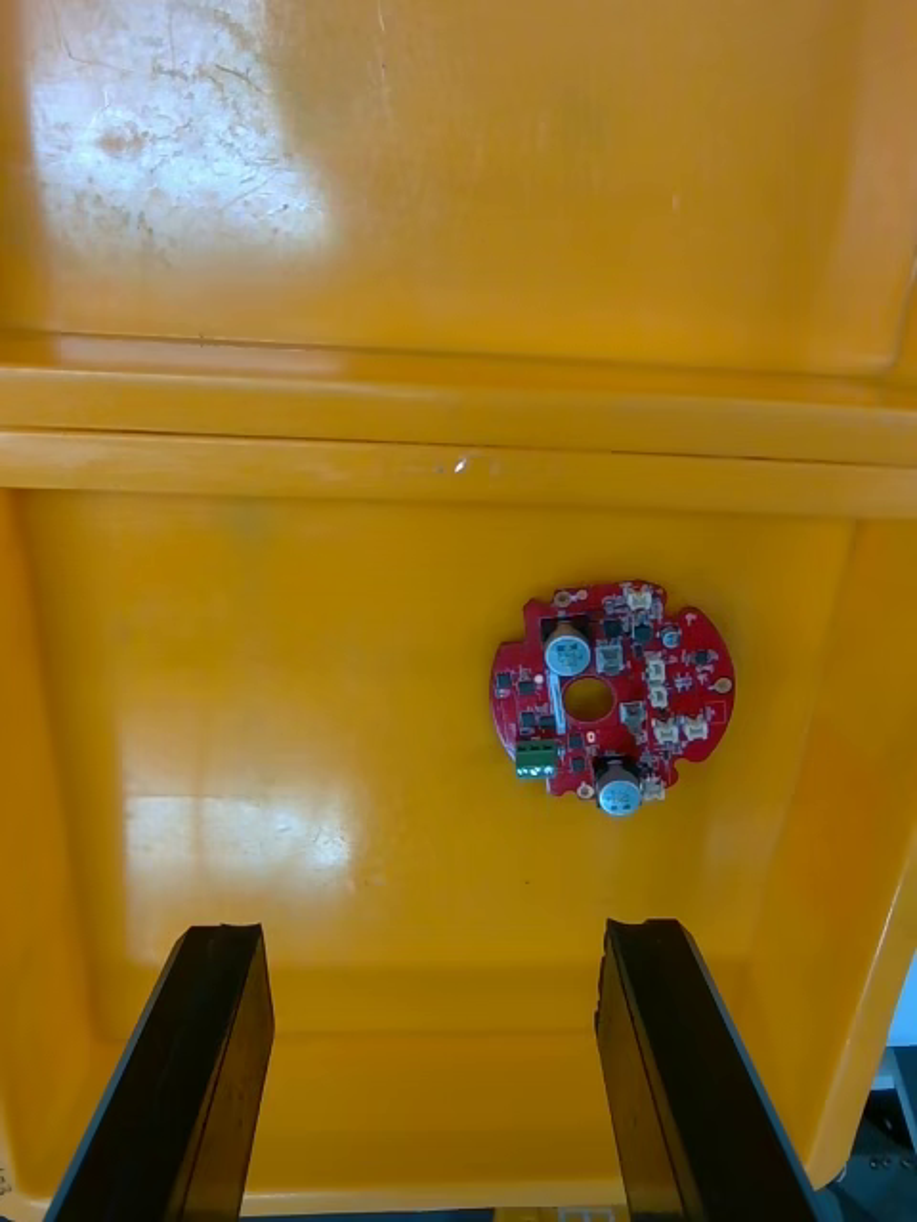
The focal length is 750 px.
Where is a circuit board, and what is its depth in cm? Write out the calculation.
Position in the image: (658, 690)
Edge pixels: (509, 641), (716, 744)
Size in pixels = sqrt((716 - 509)^2 + (744 - 641)^2) = 231 px
True size ≈ 8.9 cm
Distance = focal length * true size / size in pixels = 750 * 8.9 / 231 = 28.9 cm
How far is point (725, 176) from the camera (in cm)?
23.3
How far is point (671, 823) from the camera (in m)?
0.317
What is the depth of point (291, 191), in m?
0.227
